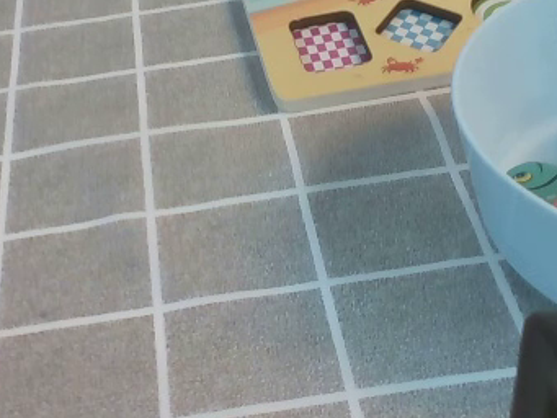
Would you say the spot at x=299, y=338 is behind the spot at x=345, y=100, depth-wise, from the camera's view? No.
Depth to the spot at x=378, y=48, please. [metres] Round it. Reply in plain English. The z-distance from the camera to the spot at x=378, y=48 is 0.39 meters.
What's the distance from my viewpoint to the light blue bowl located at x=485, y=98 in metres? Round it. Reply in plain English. The depth of the light blue bowl located at x=485, y=98 is 0.31 meters.
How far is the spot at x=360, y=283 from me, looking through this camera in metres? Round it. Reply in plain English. The spot at x=360, y=283 is at a depth of 0.31 meters.
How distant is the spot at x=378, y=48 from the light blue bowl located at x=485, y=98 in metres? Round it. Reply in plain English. Going straight from the light blue bowl located at x=485, y=98 to the spot at x=378, y=48 covers 0.09 meters.
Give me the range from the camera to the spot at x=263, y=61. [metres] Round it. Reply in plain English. The range from the camera to the spot at x=263, y=61 is 0.39 meters.
